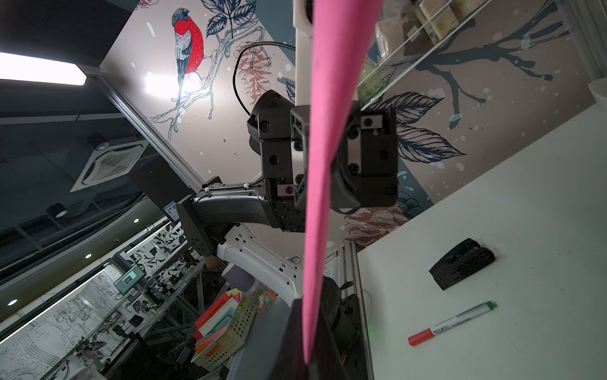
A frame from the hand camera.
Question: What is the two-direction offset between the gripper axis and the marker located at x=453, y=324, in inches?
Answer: right: 9.4; down: 9.8

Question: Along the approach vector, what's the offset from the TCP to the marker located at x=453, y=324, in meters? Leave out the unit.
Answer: 0.155

